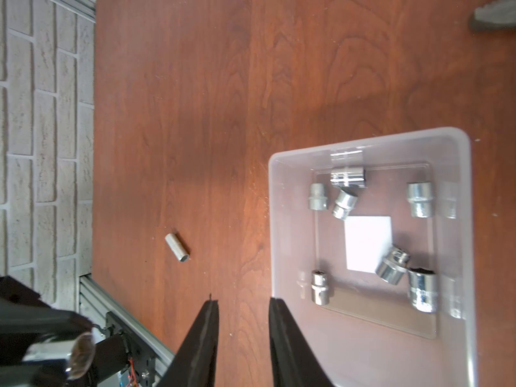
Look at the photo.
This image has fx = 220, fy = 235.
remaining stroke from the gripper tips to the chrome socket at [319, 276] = 3.3 in
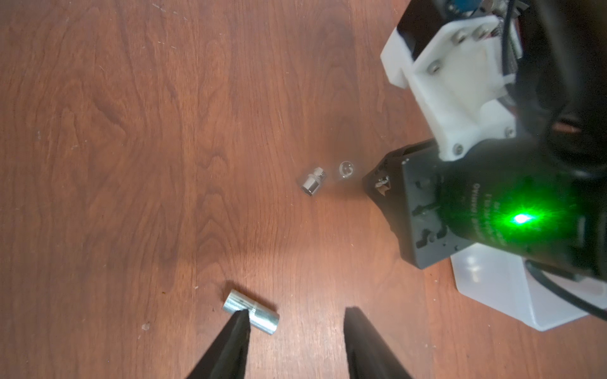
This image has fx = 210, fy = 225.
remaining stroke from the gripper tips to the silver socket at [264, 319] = 2.1 in
